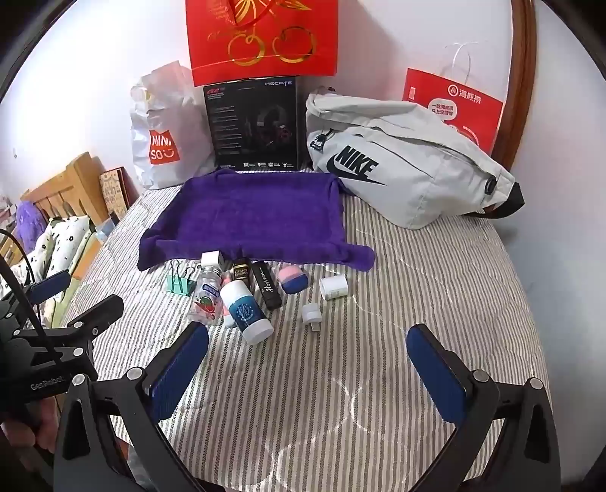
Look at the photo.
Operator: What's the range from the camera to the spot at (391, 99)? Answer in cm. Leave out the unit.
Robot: 45
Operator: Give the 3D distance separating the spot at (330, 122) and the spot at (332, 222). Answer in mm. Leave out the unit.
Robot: 226
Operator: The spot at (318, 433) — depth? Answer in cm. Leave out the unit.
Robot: 20
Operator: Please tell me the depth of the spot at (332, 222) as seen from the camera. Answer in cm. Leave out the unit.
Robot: 37
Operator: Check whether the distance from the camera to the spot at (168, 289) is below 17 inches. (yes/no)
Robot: yes
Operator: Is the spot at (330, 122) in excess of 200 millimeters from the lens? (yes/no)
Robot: yes
